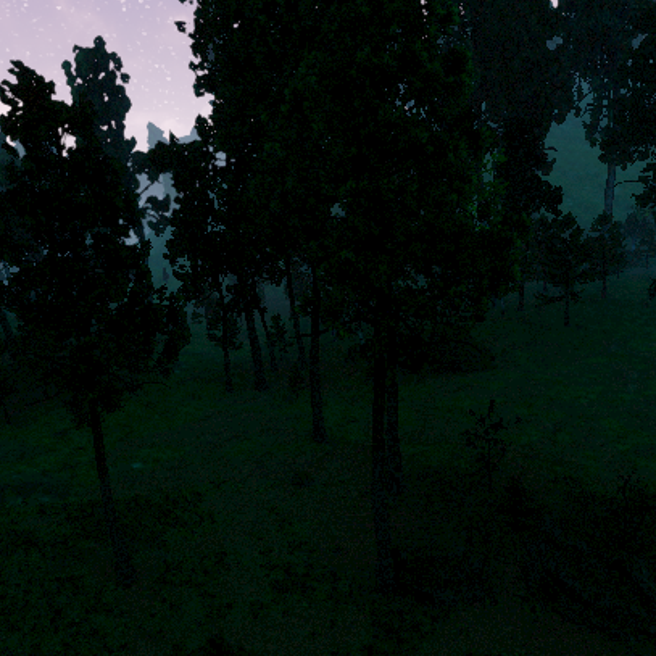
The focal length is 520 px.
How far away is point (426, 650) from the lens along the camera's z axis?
22.3 metres

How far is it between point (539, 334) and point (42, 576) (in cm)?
5888

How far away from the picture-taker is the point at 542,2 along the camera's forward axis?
72.7 meters

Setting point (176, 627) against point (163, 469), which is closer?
point (176, 627)

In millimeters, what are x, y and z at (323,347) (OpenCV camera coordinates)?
(-924, 2932, 70648)

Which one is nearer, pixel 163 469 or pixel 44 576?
pixel 44 576

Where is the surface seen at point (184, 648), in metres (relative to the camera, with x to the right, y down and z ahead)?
(-6.60, 14.71, 22.40)

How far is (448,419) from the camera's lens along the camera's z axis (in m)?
45.9

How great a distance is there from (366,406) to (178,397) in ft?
64.7

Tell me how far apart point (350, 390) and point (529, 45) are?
56.4 m

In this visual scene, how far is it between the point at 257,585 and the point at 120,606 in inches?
273

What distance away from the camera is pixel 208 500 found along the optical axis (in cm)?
3459

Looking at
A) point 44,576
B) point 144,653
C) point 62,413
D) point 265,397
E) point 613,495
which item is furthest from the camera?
point 265,397

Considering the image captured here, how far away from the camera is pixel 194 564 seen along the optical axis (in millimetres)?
27345

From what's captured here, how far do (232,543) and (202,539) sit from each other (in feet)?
6.70

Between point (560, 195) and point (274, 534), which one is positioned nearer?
point (274, 534)

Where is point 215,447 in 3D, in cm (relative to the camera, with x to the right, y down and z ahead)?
(-950, 1005, 4185)

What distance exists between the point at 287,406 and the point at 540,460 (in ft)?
77.9

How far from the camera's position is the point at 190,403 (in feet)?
168

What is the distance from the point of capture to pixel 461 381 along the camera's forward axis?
182 feet

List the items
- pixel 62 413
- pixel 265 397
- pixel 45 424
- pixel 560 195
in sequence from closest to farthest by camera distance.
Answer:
pixel 45 424 < pixel 62 413 < pixel 265 397 < pixel 560 195

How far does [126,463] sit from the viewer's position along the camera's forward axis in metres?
38.9

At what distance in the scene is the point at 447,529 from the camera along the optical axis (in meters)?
31.0
